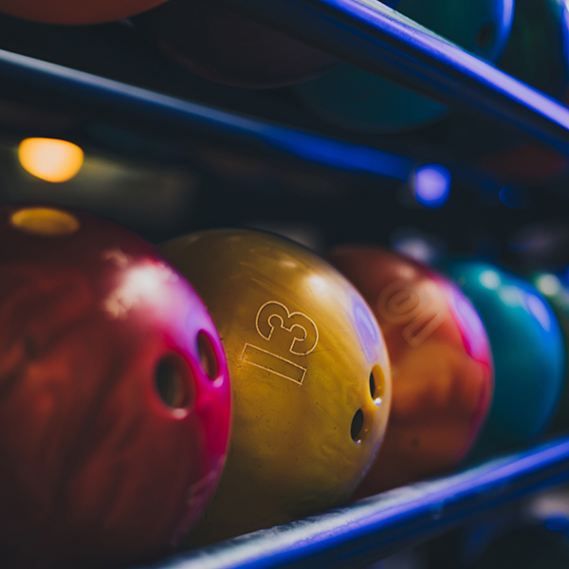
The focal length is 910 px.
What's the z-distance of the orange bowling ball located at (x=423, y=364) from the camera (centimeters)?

82.0 cm

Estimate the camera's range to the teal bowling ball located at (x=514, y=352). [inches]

37.3 in

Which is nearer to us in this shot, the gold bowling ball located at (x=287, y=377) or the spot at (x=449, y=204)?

The gold bowling ball located at (x=287, y=377)

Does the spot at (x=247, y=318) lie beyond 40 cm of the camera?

Yep

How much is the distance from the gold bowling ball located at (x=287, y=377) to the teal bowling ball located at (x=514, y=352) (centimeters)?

33.8 cm

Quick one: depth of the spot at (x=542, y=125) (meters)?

0.892 m

